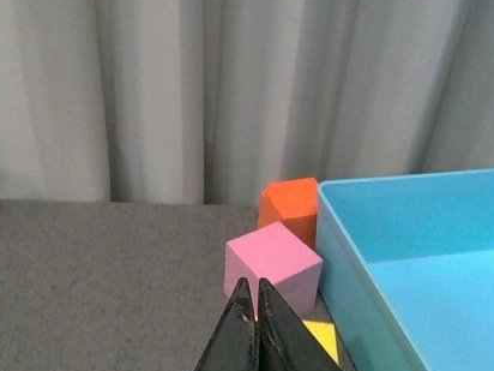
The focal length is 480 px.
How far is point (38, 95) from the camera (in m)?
0.485
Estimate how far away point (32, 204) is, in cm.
55.8
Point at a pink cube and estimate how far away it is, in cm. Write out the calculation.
Position in the image: (271, 268)
Edges: (224, 268), (320, 268)
Size in pixels = 320 - 224 = 96 px
Actual size ≈ 8.0 cm
Distance from the camera = focal length * actual size / size in pixels = 480 * 8.0 / 96 = 40.0 cm
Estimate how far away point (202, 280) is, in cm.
45.6
